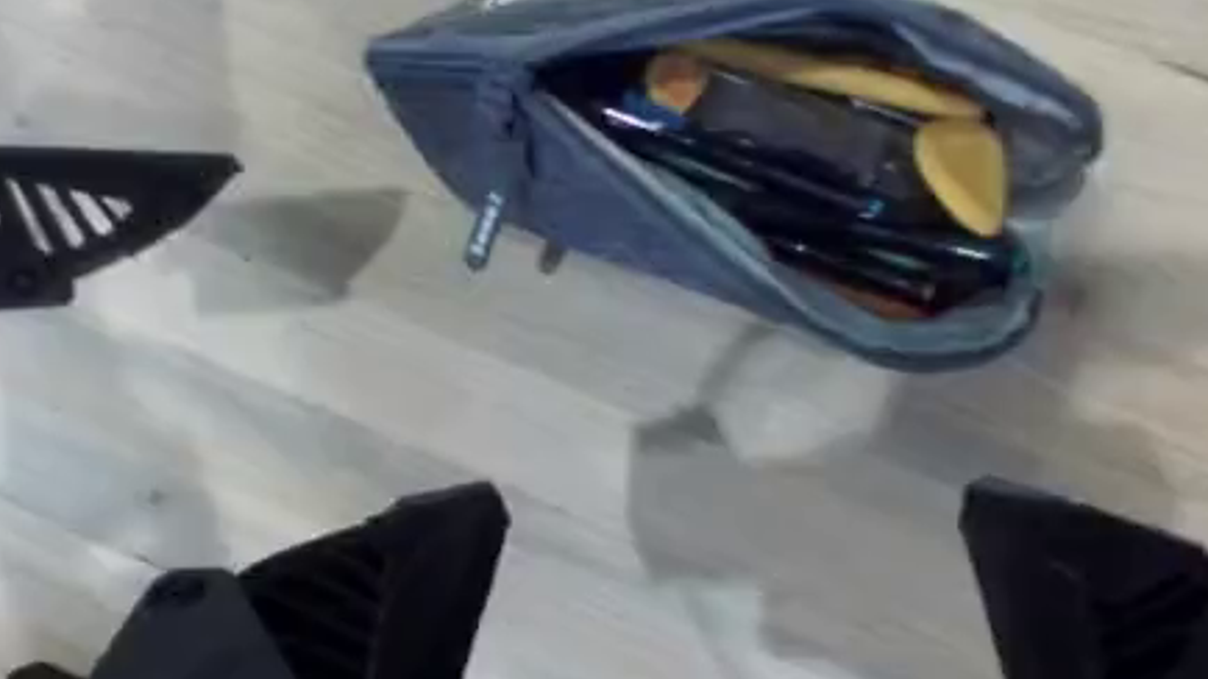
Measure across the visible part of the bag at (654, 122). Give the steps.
Actual span ≈ 22.1 cm
Endpoints: (368, 52), (1049, 219)
Apparent span = √((1049 − 368)² + (219 − 52)²) = 701 px
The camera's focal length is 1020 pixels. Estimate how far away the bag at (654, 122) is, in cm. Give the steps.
Depth = focal length × actual span ÷ apparent span = 1020 × 22.1 ÷ 701 = 32.2 cm
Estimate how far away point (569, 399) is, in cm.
39.2
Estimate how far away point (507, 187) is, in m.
0.335
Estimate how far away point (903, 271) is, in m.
0.343
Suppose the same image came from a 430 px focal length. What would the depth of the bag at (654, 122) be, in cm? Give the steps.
Depth = focal length × actual span ÷ apparent span = 430 × 22.1 ÷ 701 = 13.6 cm
